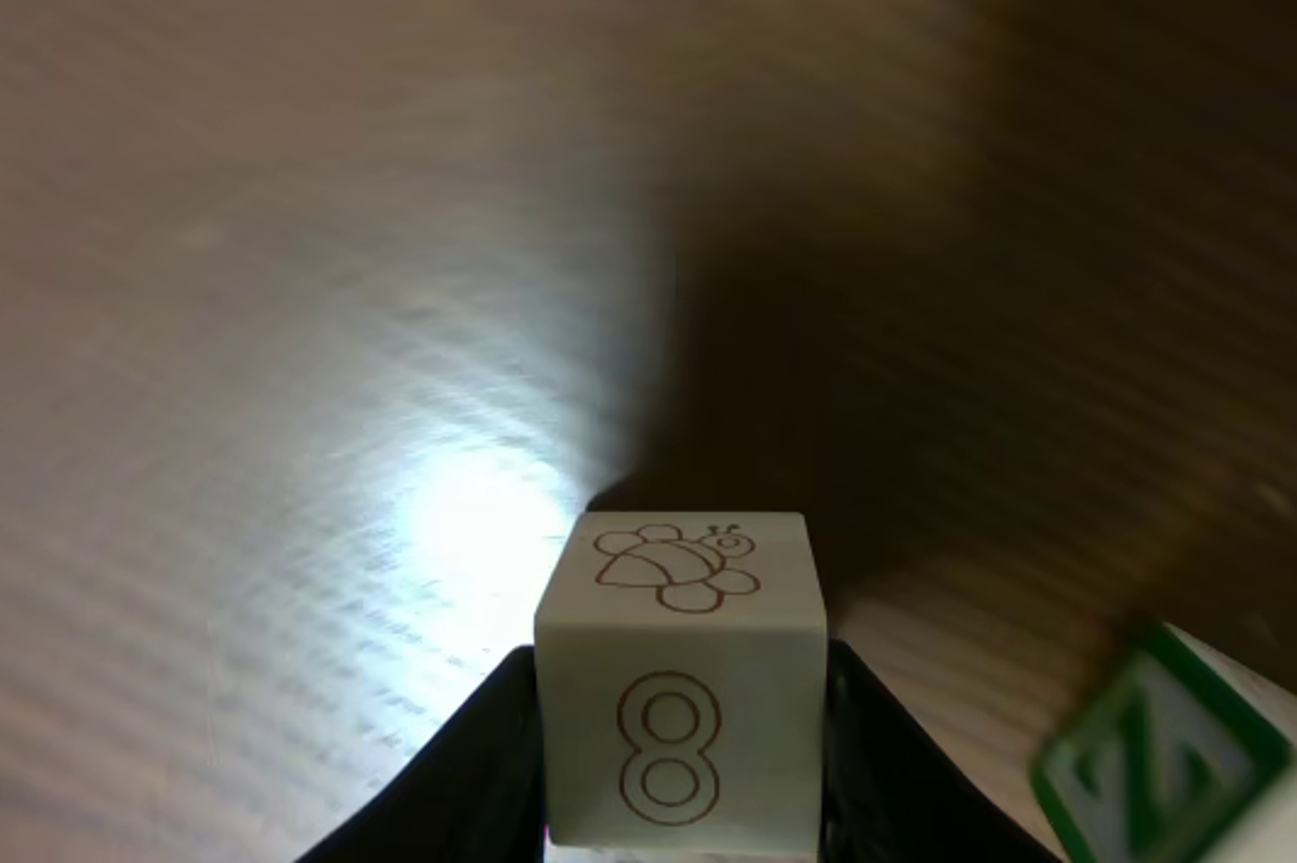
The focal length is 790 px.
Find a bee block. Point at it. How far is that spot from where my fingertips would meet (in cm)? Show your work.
Where the fingertips would meet: at (666, 711), depth ≈ 9.5 cm
Bee block: at (683, 617), depth ≈ 8.2 cm
Ahead = object depth - fingertip depth = 8.2 - 9.5 = -1.3 cm
Right of the fingertips ≈ 0.2 cm
Down from the fingertips ≈ -1.4 cm
Straight-line distance = √(ahead² + right² + down²) = √((-1.3)² + 0.2² + (-1.4)²) = 1.9 cm
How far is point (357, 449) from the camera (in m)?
0.108
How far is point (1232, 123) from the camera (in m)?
0.091
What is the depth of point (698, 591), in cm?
8.7
